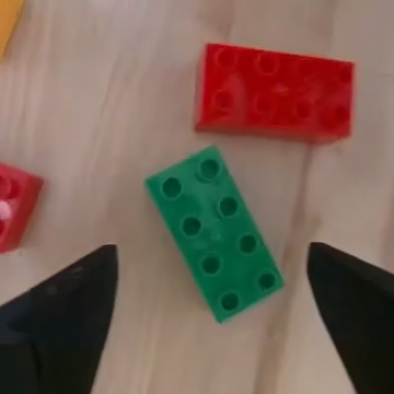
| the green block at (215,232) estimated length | 6.2 centimeters |
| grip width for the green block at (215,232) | 3.1 centimeters |
